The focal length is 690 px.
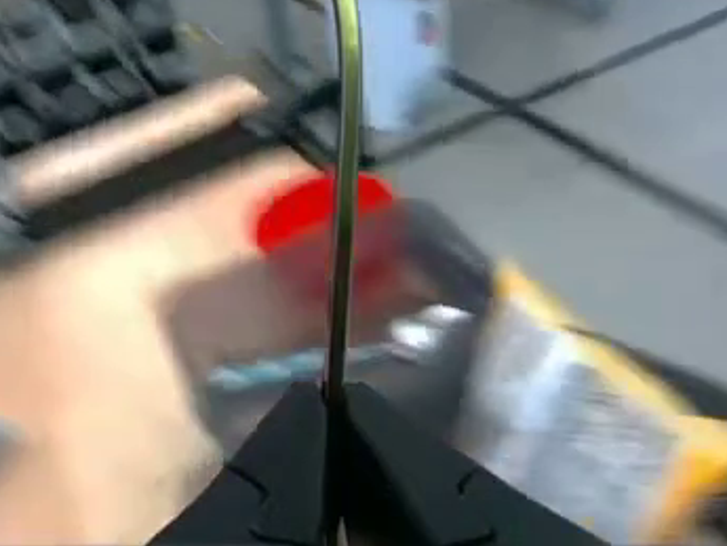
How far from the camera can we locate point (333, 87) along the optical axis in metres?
0.700

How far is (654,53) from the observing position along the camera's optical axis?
246.9 centimetres

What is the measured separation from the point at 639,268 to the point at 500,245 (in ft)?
1.057

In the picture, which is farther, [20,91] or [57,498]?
[20,91]

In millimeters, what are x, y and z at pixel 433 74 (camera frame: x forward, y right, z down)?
(2355, 221, -661)

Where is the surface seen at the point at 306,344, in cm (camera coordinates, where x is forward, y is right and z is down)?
(49.1, -4.2, 5.2)

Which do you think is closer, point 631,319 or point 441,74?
point 631,319

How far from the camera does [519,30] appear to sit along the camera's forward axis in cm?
276.9

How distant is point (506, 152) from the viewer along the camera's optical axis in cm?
215.1

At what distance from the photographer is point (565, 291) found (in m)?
1.674

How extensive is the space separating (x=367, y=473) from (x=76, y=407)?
44.9cm

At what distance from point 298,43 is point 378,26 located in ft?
2.738

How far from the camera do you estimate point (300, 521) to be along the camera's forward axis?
6.1cm

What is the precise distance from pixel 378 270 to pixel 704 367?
1.191m

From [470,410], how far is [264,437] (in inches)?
11.89

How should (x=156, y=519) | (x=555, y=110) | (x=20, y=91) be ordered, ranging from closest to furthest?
(x=156, y=519) < (x=20, y=91) < (x=555, y=110)

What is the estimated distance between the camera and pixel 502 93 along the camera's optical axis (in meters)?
2.412

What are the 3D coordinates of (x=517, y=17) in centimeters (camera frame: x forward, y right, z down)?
(285.2, 59.6, -101.3)

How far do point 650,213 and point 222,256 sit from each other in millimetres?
1533

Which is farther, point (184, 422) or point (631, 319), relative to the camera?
point (631, 319)

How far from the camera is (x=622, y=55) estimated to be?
2486 mm

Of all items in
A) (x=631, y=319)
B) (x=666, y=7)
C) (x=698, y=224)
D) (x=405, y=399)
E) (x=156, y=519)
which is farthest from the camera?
(x=666, y=7)

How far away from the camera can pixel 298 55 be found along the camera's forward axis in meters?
2.731
